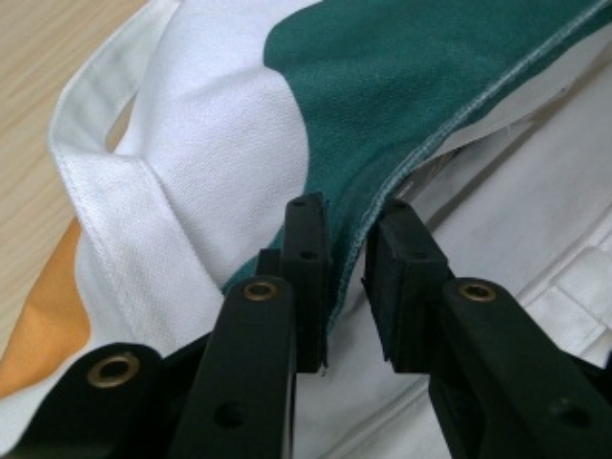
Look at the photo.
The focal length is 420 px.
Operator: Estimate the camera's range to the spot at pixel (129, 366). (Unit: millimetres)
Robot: Around 62 millimetres.
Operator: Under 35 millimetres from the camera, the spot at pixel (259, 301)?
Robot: No.
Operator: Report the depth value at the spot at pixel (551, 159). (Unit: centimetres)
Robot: Around 18.7 centimetres.
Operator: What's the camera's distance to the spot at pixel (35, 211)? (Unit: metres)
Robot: Around 0.237 metres.
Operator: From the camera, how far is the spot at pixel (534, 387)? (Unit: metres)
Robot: Around 0.052 metres.
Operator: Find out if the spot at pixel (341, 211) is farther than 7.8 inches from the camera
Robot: No.
